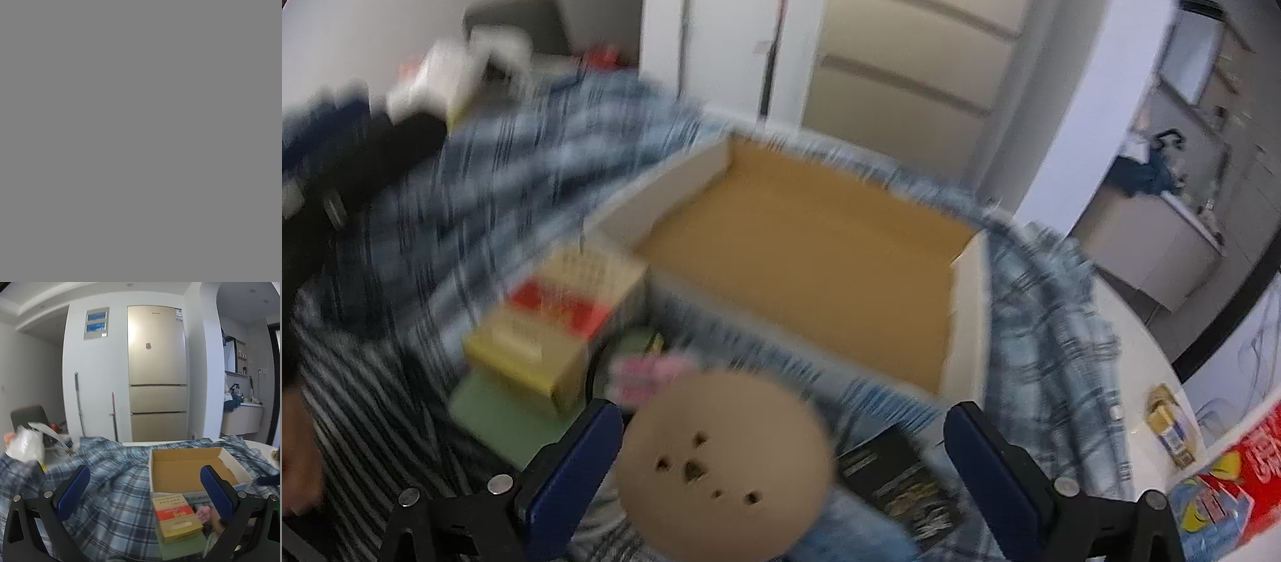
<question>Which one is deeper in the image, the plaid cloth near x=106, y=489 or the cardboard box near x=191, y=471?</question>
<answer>The cardboard box.</answer>
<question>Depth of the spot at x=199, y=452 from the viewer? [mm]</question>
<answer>380 mm from the camera.</answer>
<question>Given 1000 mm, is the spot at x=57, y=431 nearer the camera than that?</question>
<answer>No.</answer>
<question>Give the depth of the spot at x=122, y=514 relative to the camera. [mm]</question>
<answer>Maybe 209 mm.</answer>
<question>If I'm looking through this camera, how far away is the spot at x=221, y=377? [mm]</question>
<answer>Around 1183 mm.</answer>
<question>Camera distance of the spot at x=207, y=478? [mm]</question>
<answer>Depth: 89 mm.</answer>
